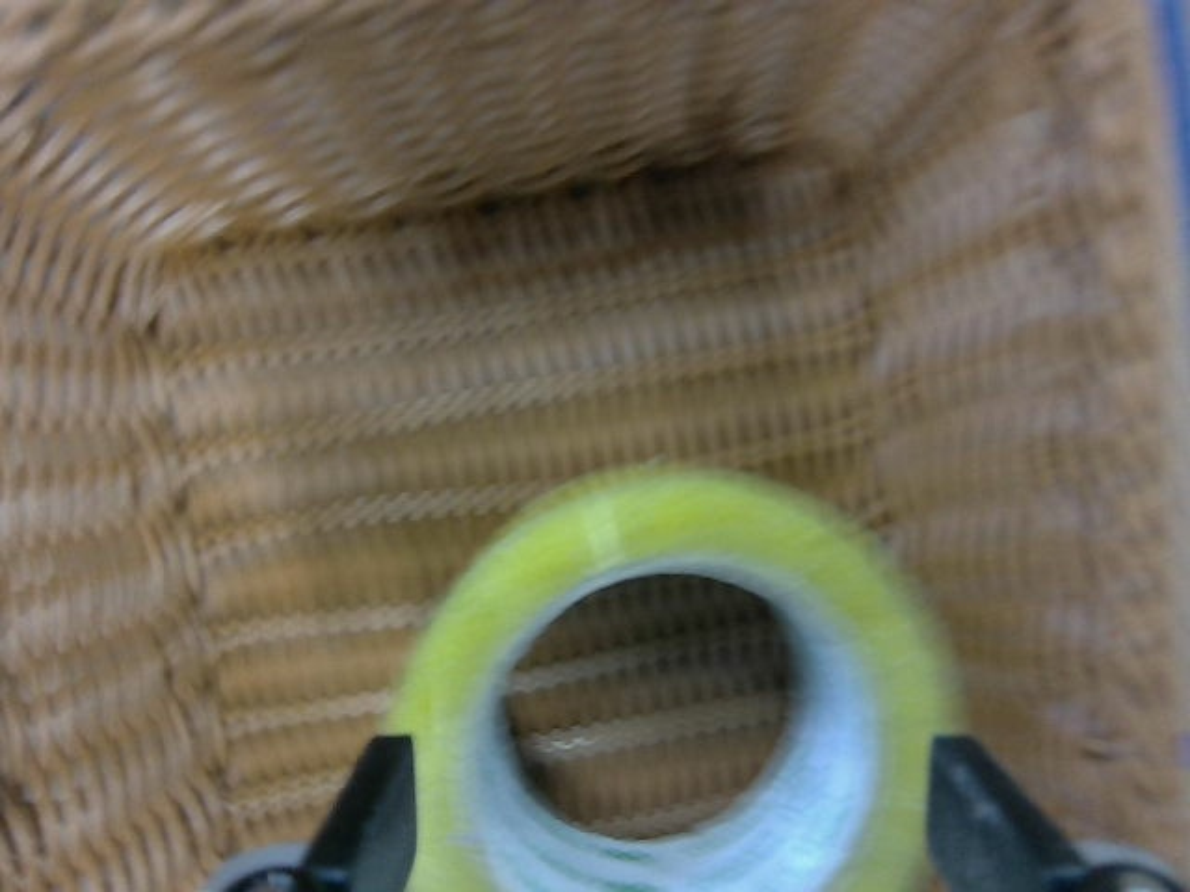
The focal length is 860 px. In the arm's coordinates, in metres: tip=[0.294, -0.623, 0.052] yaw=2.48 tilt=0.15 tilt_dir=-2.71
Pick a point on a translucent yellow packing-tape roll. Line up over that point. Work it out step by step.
Translucent yellow packing-tape roll: at (783, 840)
Going straight down, the gripper lands at: (634, 678)
Offset right in the picture: about 0.033 m
Offset up in the picture: about -0.036 m
Picture right, in the arm's axes = (cos(yaw), sin(yaw)) = (cos(2.48), sin(2.48)) = (-0.789, 0.614)
Picture up, in the arm's axes = (-sin(yaw), cos(yaw)) = (-0.614, -0.789)
Move = offset right * picture right + offset up * picture up = 0.033 * (-0.789, 0.614) + (-0.036) * (-0.614, -0.789) = (-0.004, 0.049) m
New position = tip + move = (0.294, -0.623) + (-0.004, 0.049) = (0.290, -0.574) m
Distance to move = sqrt((-0.004)^2 + 0.049^2) = 0.049 m
Lined up to begin with (within 0.02 m)? 0.049 >= 0.02, so no
